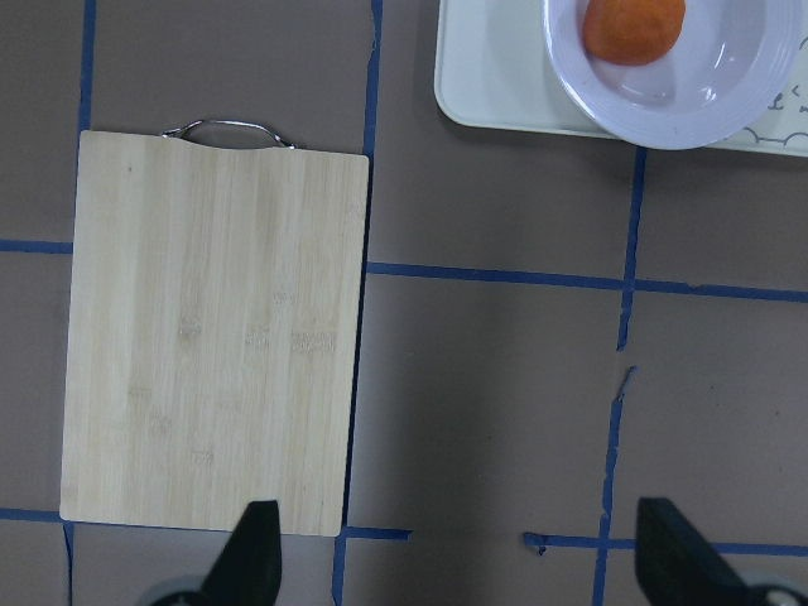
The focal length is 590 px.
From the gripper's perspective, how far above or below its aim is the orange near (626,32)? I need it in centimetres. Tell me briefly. 23.5 cm up relative to the gripper axis.
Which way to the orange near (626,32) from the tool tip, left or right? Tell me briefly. Hmm, right.
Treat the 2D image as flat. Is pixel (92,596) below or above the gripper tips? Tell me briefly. In the 2D image, pixel (92,596) is below the gripper tips.
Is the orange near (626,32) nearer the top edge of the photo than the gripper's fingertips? Yes.
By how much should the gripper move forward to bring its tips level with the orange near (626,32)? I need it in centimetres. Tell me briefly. Approximately 32.3 cm.
